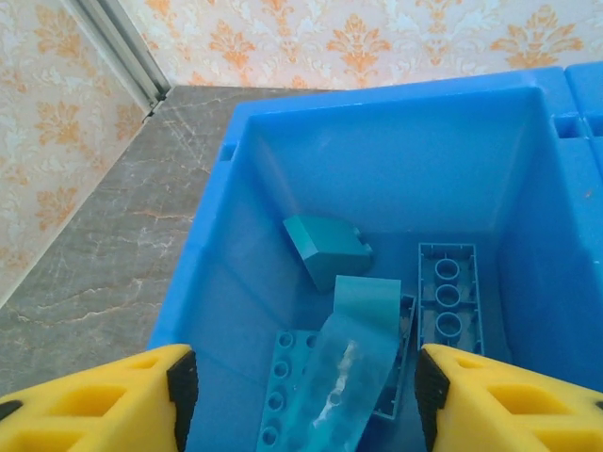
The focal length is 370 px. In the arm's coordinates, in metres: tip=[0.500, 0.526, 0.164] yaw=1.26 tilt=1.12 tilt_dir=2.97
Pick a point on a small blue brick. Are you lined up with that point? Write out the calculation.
Small blue brick: at (330, 247)
Going straight down, the gripper lands at: (364, 421)
Gap right in the image ~ -0.011 m
Gap up in the image ~ 0.090 m
Image right, in the arm's axes = (cos(yaw), sin(yaw)) = (cos(1.26), sin(1.26)) = (0.306, 0.952)
Image up, in the arm's axes = (-sin(yaw), cos(yaw)) = (-0.952, 0.306)
Move = gap right * image right + gap up * image up = -0.011 * (0.306, 0.952) + 0.090 * (-0.952, 0.306) = (-0.089, 0.017) m
Goal = tip + move = (0.500, 0.526) + (-0.089, 0.017) = (0.411, 0.543) m
Length of the move = sqrt((-0.089)**2 + 0.017**2) = 0.091 m
Lined up (within 0.02 m)? 0.091 >= 0.02, so no
